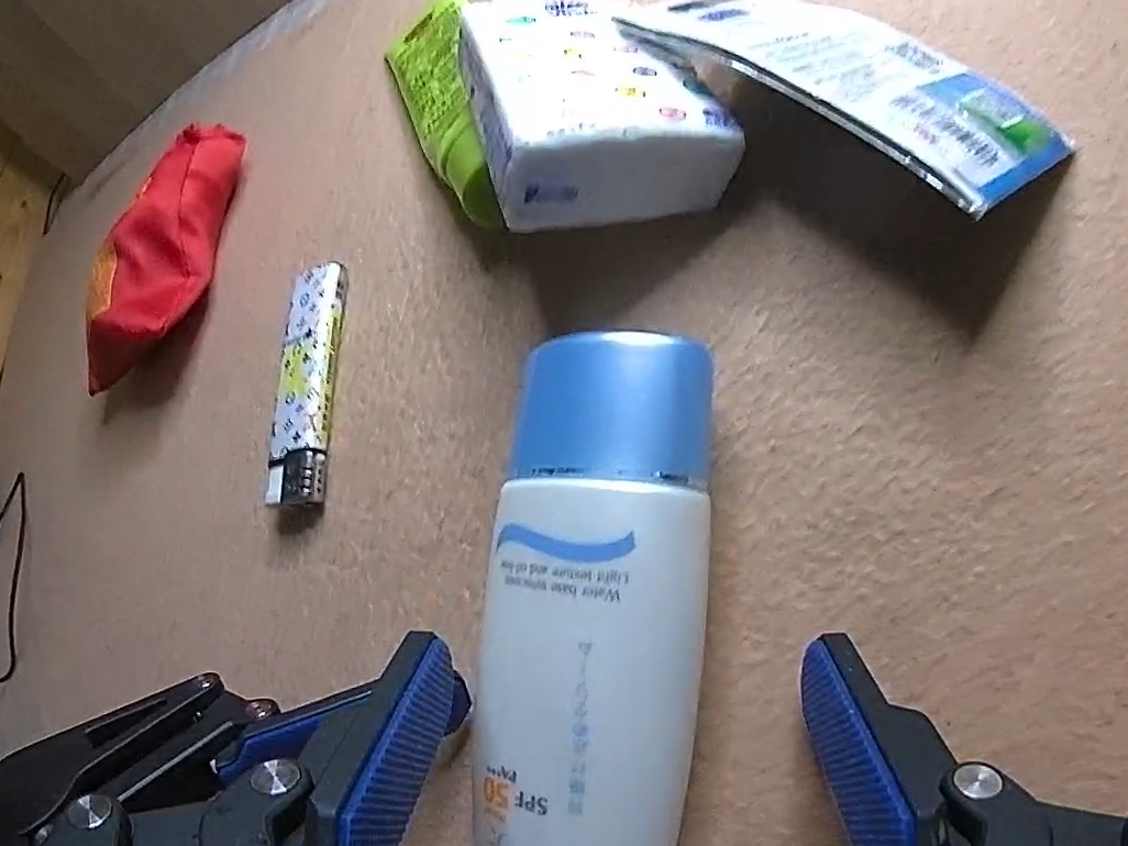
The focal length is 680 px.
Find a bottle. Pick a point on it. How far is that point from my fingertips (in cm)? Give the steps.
Where the fingertips would meet: pixel (628, 654), depth ≈ 12.9 cm
Bottle: pixel (593, 646), depth ≈ 11.5 cm
Ahead = object depth - fingertip depth = 11.5 - 12.9 = -1.4 cm
Right of the fingertips ≈ -0.6 cm
Down from the fingertips ≈ -0.6 cm
Straight-line distance = sqrt(ahead^2 + right^2 + down^2) = sqrt((-1.4)^2 + (-0.6)^2 + (-0.6)^2) = 1.6 cm
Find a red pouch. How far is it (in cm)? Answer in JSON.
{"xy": [158, 254], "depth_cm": 23.4}
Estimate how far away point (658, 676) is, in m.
0.115
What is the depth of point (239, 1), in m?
0.329
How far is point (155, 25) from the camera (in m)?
0.334
